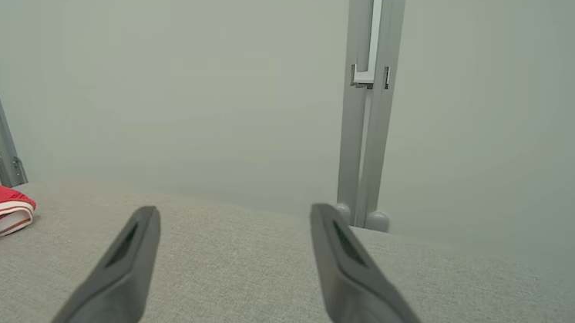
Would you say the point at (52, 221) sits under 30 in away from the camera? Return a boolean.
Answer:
true
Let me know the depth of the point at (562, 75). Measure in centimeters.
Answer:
58.0 cm
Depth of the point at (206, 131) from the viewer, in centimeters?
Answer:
80.4 cm
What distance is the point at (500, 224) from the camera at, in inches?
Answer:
26.5 in
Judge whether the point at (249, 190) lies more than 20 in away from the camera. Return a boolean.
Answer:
true
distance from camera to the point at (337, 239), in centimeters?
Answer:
9.8 cm
